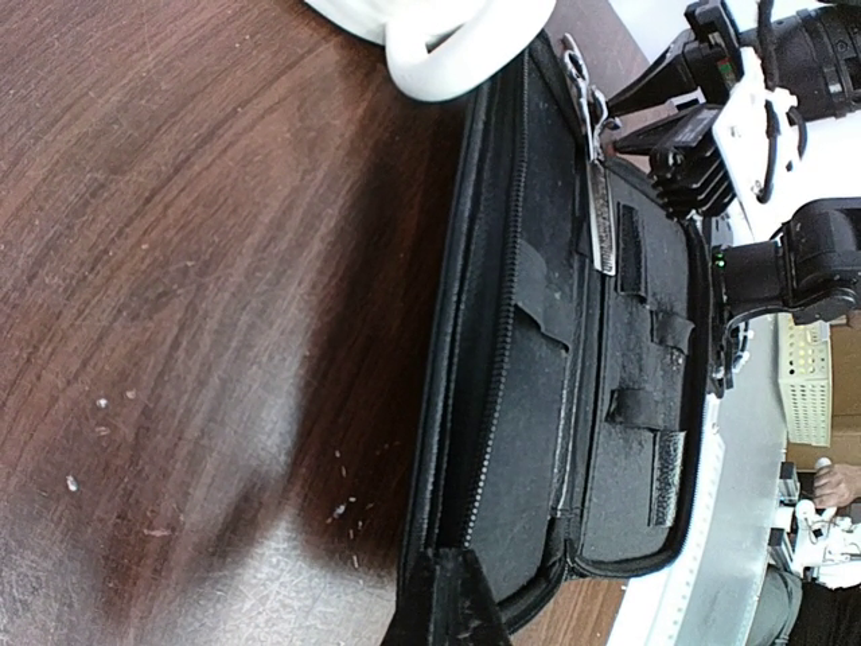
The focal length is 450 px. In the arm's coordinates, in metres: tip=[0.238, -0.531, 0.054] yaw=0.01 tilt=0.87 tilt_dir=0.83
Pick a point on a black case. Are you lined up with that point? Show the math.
Black case: at (557, 454)
Where the gripper would land if lowered vertically: (355, 530)
Gap right in the image ~ 0.082 m
Gap up in the image ~ 0.020 m
Image right, in the arm's axes = (cos(yaw), sin(yaw)) = (cos(0.01), sin(0.01)) = (1.000, 0.010)
Image up, in the arm's axes = (-sin(yaw), cos(yaw)) = (-0.010, 1.000)
Move = gap right * image right + gap up * image up = 0.082 * (1.000, 0.010) + 0.020 * (-0.010, 1.000) = (0.082, 0.021) m
Goal = tip + move = (0.238, -0.531) + (0.082, 0.021) = (0.320, -0.510) m
Distance to move = sqrt(0.082**2 + 0.021**2) = 0.085 m
Lined up (within 0.02 m)? 0.085 >= 0.02, so no
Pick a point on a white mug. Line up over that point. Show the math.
White mug: at (489, 32)
Where the gripper would land if lowered vertically: (355, 530)
Gap right in the image ~ -0.002 m
Gap up in the image ~ 0.132 m
Image right, in the arm's axes = (cos(yaw), sin(yaw)) = (cos(0.01), sin(0.01)) = (1.000, 0.010)
Image up, in the arm's axes = (-sin(yaw), cos(yaw)) = (-0.010, 1.000)
Move = gap right * image right + gap up * image up = -0.002 * (1.000, 0.010) + 0.132 * (-0.010, 1.000) = (-0.003, 0.132) m
Goal = tip + move = (0.238, -0.531) + (-0.003, 0.132) = (0.235, -0.399) m
Distance to move = sqrt((-0.003)**2 + 0.132**2) = 0.132 m
Lined up already (within 0.02 m)? 0.132 >= 0.02, so no
